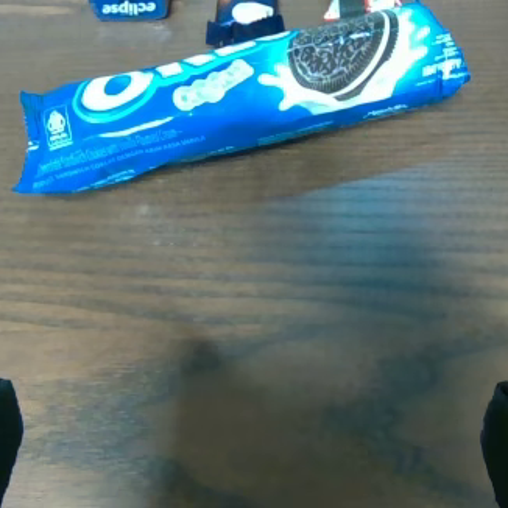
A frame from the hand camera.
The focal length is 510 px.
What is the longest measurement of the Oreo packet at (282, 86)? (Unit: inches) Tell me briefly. Estimated 6.7 inches.
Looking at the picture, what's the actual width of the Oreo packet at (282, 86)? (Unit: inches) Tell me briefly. About 1.6 inches across.
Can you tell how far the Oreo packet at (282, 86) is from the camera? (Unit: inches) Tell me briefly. 7.6 inches or so.
